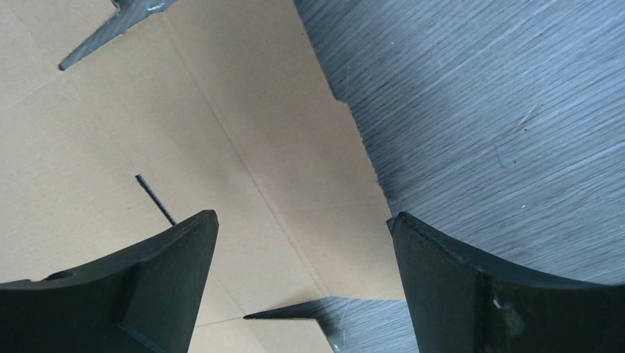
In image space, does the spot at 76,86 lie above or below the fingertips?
above

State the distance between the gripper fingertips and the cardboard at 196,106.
approximately 2.9 inches

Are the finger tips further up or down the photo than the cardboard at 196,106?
down

